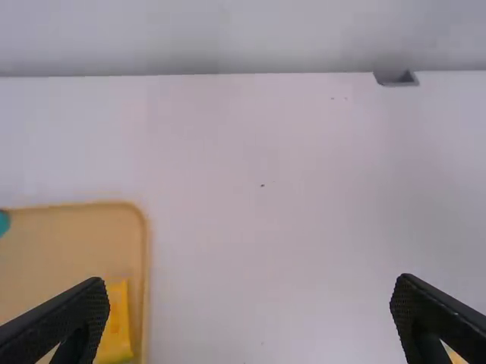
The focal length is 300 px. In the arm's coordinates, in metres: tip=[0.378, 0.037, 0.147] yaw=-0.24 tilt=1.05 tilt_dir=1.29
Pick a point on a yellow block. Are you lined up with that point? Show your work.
Yellow block: pixel (116, 326)
Spot straight below the gripper: (237, 346)
Gap right in the picture ≈ -0.093 m
Gap up in the picture ≈ 0.011 m
Picture right, in the arm's axes = (cos(yaw), sin(yaw)) = (cos(-0.24), sin(-0.24)) = (0.971, -0.238)
Picture up, in the arm's axes = (-sin(yaw), cos(yaw)) = (0.238, 0.971)
Move = gap right · picture right + gap up · picture up = -0.093 · (0.971, -0.238) + 0.011 · (0.238, 0.971) = (-0.088, 0.033) m
New position = tip + move = (0.378, 0.037) + (-0.088, 0.033) = (0.290, 0.070) m
Length of the move = √((-0.088)² + 0.033²) = 0.094 m
Lined up (within 0.02 m)? 0.094 ≥ 0.02, so no
